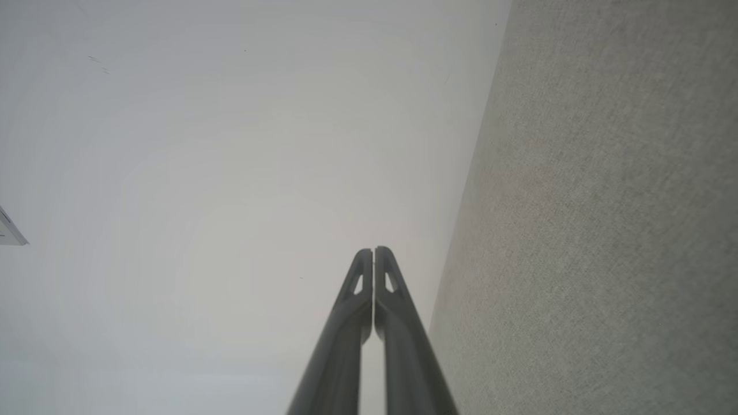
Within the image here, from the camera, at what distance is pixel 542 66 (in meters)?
0.232

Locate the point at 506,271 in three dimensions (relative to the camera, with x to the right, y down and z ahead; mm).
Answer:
(138, 65, 280)

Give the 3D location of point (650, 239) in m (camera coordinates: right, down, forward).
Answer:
(0.141, 0.017, 0.136)

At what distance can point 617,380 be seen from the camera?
0.153 metres

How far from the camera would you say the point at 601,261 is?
0.166 m

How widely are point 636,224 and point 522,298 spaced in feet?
0.429

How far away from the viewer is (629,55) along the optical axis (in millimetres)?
146

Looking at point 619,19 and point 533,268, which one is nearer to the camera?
point 619,19

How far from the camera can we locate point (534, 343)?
0.230m

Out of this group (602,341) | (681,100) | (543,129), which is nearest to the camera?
(681,100)

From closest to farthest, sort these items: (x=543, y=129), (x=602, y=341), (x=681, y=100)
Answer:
(x=681, y=100), (x=602, y=341), (x=543, y=129)

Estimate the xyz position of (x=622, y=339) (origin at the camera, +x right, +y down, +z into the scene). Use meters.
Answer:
(0.142, 0.075, 0.151)

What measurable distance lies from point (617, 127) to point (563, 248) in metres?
0.088

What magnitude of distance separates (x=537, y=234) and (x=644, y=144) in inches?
4.23

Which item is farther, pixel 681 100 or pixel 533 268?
pixel 533 268

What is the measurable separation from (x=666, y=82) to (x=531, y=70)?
0.140m

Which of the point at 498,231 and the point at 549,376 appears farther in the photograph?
the point at 498,231

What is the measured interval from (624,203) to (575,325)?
89 mm

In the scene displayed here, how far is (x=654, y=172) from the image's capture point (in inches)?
5.25

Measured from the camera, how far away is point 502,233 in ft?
0.964

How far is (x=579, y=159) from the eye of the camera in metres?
0.185

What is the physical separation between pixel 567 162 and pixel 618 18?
88 mm

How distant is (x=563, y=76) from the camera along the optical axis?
0.203m
